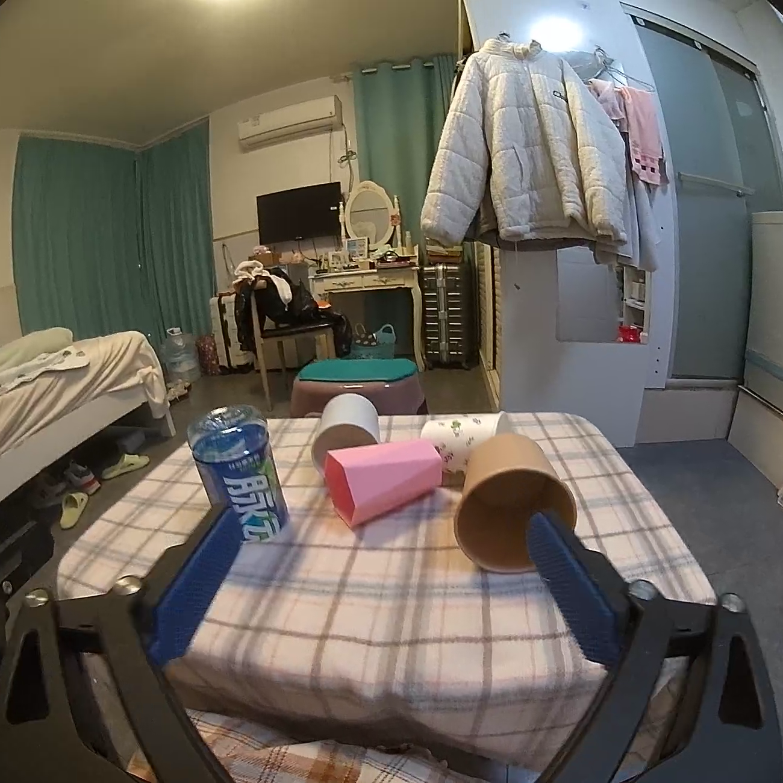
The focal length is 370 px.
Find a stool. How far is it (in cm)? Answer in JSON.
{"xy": [388, 382], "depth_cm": 86.8}
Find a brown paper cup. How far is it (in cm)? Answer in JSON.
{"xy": [499, 499], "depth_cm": 30.5}
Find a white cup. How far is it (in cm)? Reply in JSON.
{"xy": [348, 422], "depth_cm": 36.1}
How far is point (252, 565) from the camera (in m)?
0.270
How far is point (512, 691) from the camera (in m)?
0.156
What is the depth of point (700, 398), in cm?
120.0
